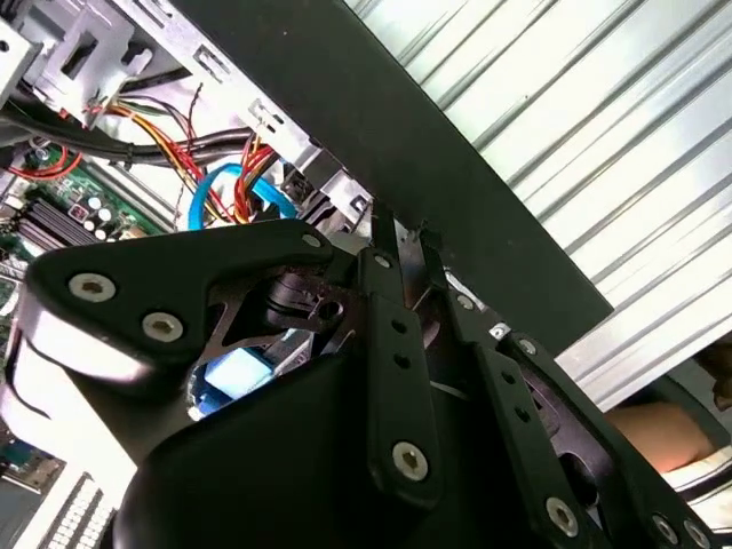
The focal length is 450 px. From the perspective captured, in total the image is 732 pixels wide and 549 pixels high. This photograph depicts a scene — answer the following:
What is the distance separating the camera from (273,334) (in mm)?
108

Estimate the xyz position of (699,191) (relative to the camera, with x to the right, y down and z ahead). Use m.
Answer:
(0.262, -0.063, 0.350)

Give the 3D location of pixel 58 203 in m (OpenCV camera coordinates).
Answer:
(-0.214, -0.049, 0.314)

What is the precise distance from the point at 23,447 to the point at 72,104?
310mm

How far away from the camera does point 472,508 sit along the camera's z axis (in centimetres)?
6.9

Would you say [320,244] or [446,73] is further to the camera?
[446,73]

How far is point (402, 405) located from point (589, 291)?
0.455ft

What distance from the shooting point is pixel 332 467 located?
67 mm

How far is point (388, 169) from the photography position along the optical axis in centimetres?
15.6

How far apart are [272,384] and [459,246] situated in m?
0.111

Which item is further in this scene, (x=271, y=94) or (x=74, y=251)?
(x=271, y=94)

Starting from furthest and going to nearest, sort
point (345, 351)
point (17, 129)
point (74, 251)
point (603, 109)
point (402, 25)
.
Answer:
point (603, 109), point (402, 25), point (17, 129), point (345, 351), point (74, 251)

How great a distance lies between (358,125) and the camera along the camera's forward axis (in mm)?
149

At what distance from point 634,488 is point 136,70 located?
10.96 inches

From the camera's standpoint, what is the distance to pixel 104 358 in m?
0.064

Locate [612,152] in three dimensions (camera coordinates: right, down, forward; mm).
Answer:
(185, -89, 334)

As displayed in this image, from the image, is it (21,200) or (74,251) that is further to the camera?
(21,200)

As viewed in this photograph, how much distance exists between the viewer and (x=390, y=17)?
11.29 inches

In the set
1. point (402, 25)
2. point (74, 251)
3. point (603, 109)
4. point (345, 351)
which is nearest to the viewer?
point (74, 251)

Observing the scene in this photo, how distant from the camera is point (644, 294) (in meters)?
0.388

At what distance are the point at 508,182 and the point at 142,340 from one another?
0.320m

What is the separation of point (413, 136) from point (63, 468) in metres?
0.444

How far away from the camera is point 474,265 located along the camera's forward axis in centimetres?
17.5
